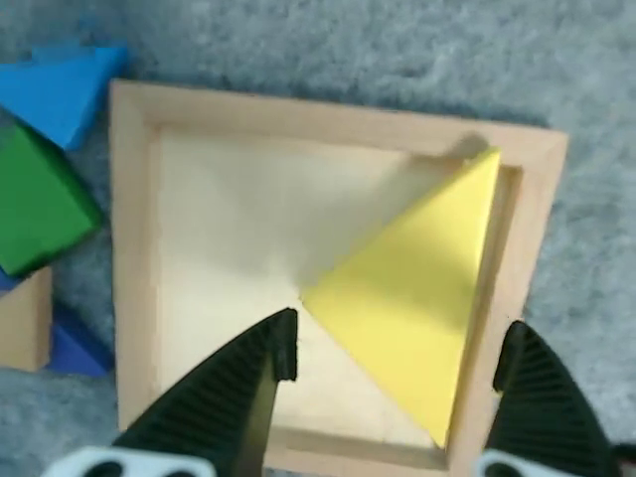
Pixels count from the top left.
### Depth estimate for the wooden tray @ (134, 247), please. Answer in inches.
5.3

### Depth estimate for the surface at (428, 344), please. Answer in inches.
5.0

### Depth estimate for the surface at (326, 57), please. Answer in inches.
4.8

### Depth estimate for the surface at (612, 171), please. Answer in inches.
4.8

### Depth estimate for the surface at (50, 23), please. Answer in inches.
5.0

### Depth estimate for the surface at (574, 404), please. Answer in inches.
3.4

